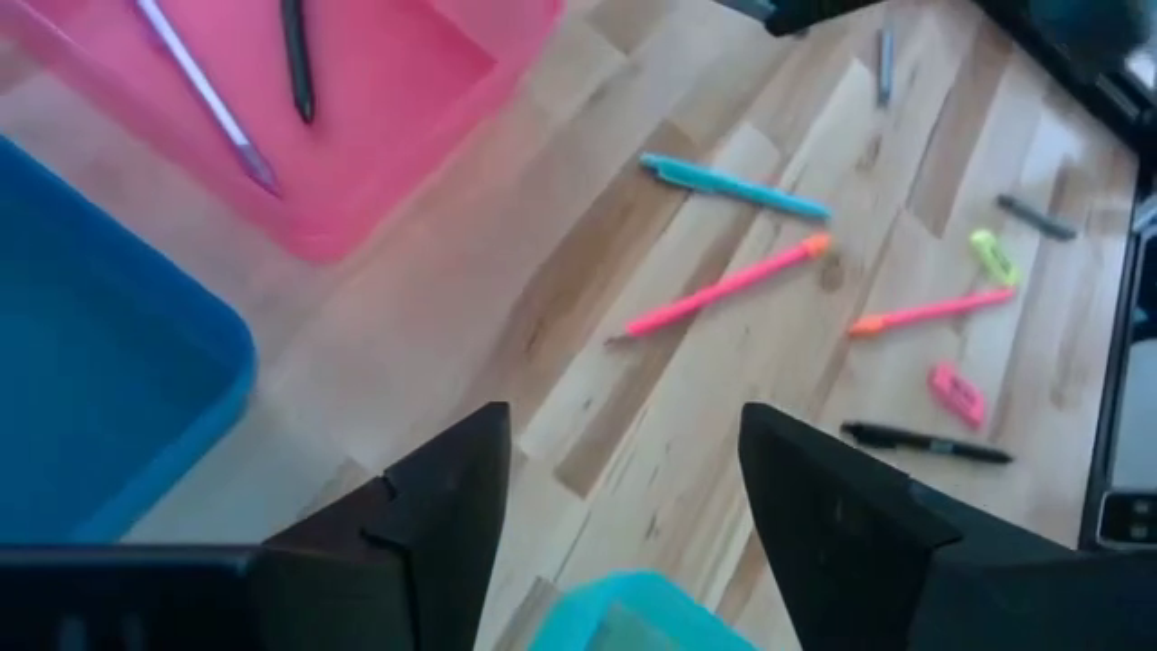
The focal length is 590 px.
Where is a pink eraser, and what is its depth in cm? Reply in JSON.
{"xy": [962, 398], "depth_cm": 39.9}
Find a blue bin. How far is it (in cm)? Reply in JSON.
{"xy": [127, 346], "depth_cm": 23.8}
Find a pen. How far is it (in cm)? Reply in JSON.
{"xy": [881, 436], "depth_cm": 36.1}
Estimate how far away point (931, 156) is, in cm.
47.2
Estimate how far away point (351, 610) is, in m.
0.045
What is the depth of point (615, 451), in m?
0.301
